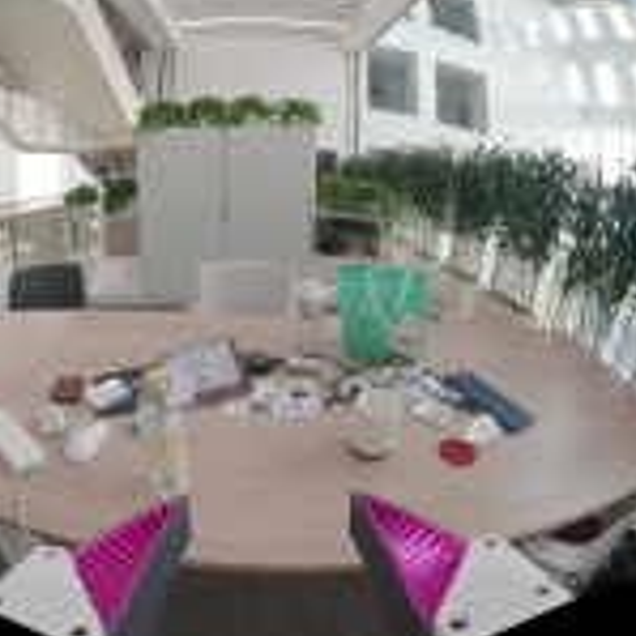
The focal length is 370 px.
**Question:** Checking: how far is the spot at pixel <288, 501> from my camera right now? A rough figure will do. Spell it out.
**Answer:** two feet

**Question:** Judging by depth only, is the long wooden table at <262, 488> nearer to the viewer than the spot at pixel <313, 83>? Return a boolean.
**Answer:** true

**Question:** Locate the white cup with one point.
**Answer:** <373, 424>

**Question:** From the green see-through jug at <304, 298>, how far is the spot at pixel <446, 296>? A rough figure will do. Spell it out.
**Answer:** not in this picture

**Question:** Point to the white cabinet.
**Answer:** <228, 189>

